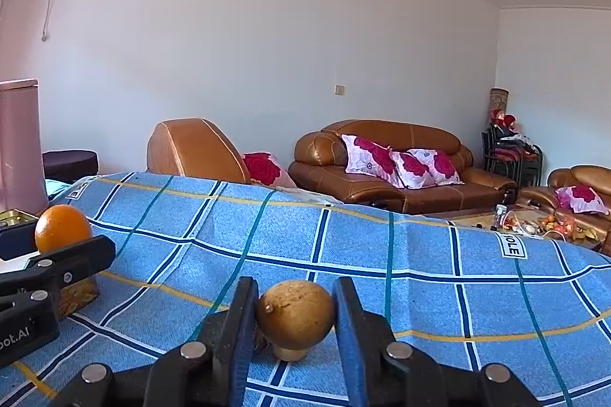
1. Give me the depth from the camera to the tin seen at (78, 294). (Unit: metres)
Looks like 0.251 metres.
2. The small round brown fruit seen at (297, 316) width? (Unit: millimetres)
Looks like 27 millimetres.
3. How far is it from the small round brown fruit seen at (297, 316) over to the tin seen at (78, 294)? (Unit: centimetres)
Just about 25.3 centimetres.
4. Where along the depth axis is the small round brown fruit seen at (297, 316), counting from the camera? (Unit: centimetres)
About 10.2 centimetres.
